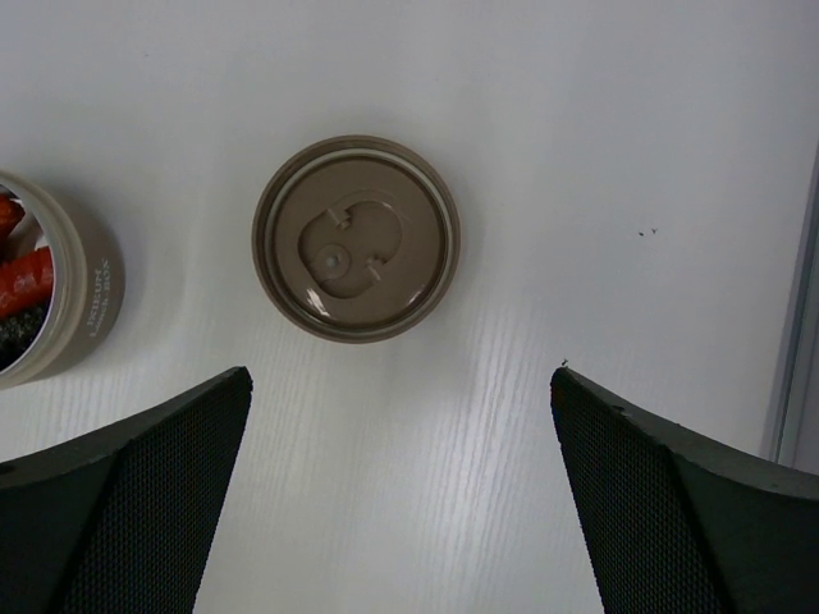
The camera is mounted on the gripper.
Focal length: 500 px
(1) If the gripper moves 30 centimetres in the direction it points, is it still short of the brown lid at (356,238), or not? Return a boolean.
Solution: False
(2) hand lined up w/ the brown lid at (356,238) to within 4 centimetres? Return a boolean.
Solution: False
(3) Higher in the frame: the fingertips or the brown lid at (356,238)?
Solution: The brown lid at (356,238)
